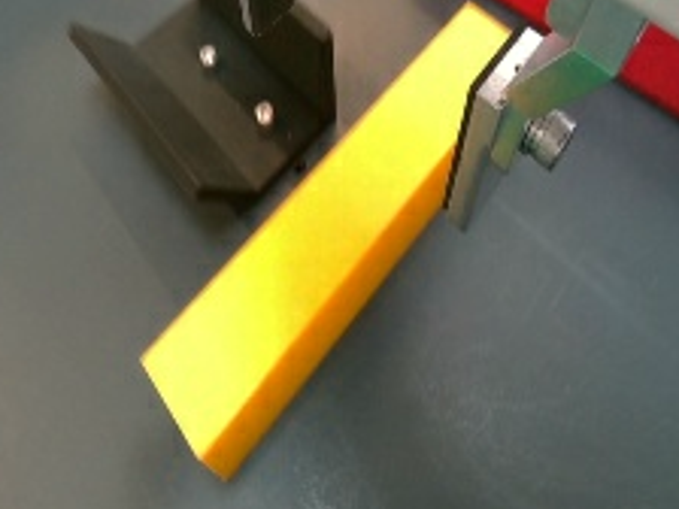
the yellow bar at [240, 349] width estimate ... 5.3 cm
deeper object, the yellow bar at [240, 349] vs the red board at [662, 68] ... the red board
